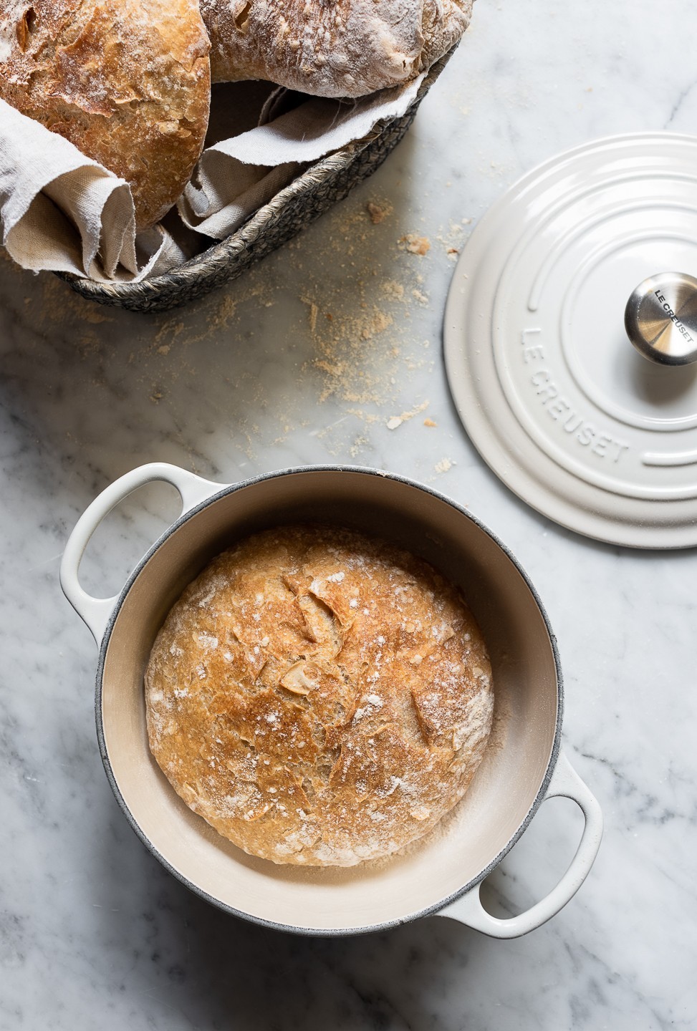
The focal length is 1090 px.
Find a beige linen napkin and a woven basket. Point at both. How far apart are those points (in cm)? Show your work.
Beige linen napkin: pixel (279, 154), depth: about 64.0 cm
Woven basket: pixel (264, 220), depth: about 62.2 cm
Difference in the image plane: about 4.5 cm
Depth difference = 64.0 - 62.2 = 1.8 cm
Distance = sqrt(difference in the image plane^2 + depth difference^2) = sqrt(4.5^2 + 1.8^2) = 4.8 cm
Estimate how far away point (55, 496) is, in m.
0.739
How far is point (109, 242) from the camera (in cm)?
62.3
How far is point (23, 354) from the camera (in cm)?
74.2
